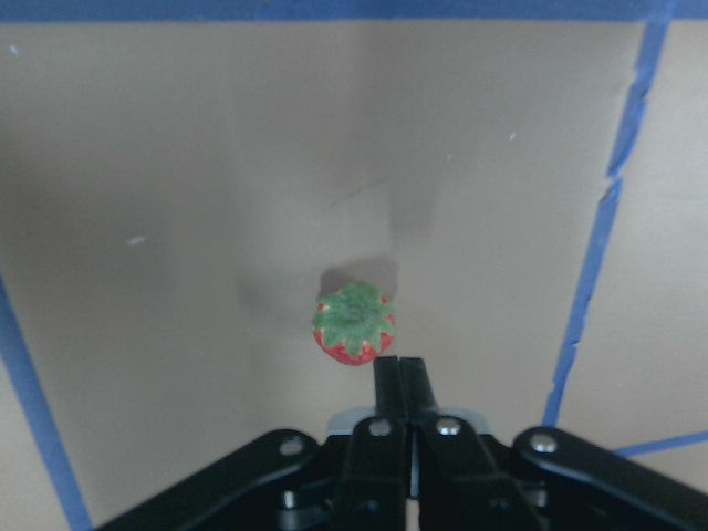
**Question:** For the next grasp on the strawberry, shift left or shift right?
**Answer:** Left.

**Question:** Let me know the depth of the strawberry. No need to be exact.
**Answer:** Approx. 20cm.

